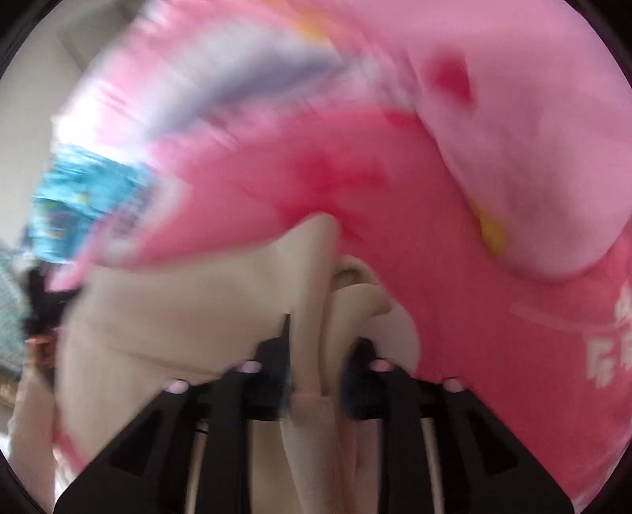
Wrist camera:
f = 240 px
Input: Report the depth value at the spot at pixel (286,128). I need it in cm.
Output: 24.0 centimeters
Input: distance camera the spot at pixel (373,66)
I need it in cm.
Output: 17.5 centimeters
Input: The spot at pixel (464,182) is how far from the camera? I need it in cm.
Output: 14.1 centimeters
Input: Is the spot at pixel (448,303) farther from the camera than the spot at pixel (367,410), or is it the other way around?
Output: The spot at pixel (448,303)
Input: Which is closest to the camera between the spot at pixel (296,354) and the spot at pixel (429,167)?
Output: The spot at pixel (296,354)
